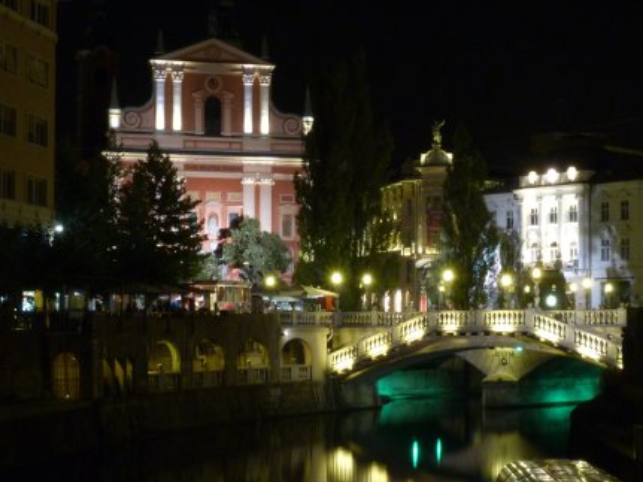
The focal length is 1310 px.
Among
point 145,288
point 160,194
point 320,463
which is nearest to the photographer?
point 320,463

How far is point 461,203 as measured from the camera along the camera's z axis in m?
74.7

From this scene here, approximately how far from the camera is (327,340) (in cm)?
6576

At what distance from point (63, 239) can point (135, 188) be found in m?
17.7

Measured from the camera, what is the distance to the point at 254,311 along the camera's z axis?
65.4m

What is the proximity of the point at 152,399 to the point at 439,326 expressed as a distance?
48.1 feet

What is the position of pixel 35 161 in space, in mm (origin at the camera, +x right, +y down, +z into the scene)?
(-12639, -3486, 58694)

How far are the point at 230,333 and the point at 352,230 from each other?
1136cm

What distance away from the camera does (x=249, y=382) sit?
6144cm

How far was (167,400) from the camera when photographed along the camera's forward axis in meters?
54.2

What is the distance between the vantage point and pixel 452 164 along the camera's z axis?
75.3 m

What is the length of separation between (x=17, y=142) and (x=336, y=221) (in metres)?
18.4

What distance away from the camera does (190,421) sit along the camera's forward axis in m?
55.4

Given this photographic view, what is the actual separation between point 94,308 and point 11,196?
308 inches

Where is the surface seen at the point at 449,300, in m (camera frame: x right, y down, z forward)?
(7.36, 3.42, 75.08)

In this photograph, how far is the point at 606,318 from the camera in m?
55.9

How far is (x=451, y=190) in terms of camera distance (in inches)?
2964

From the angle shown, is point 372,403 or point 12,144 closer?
point 12,144

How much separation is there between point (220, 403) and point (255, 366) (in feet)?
19.7

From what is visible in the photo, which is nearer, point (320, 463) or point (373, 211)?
point (320, 463)

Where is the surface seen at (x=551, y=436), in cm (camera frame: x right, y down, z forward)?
(979, 833, 5554)

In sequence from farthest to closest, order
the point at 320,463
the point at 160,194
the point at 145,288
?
1. the point at 160,194
2. the point at 145,288
3. the point at 320,463

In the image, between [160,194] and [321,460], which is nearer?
[321,460]
